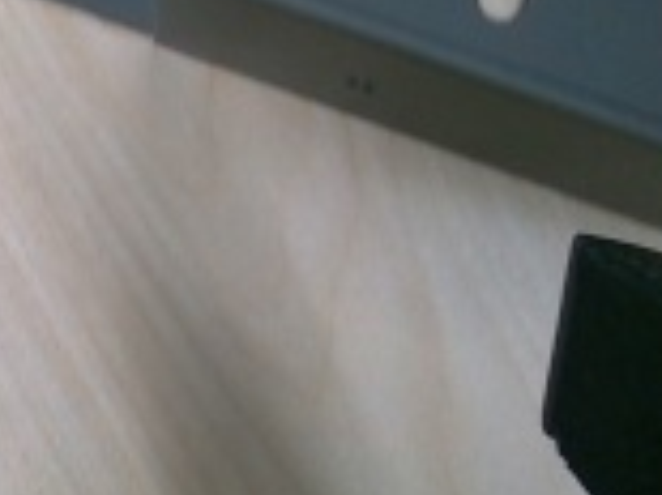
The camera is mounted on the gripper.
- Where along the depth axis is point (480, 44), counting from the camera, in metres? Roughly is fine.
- 0.16 m
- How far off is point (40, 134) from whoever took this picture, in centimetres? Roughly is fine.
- 15 cm
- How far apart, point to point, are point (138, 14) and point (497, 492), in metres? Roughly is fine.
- 0.10 m
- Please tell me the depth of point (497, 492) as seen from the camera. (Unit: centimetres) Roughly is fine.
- 16 cm
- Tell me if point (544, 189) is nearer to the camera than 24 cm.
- Yep
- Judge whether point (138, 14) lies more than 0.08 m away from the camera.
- Yep
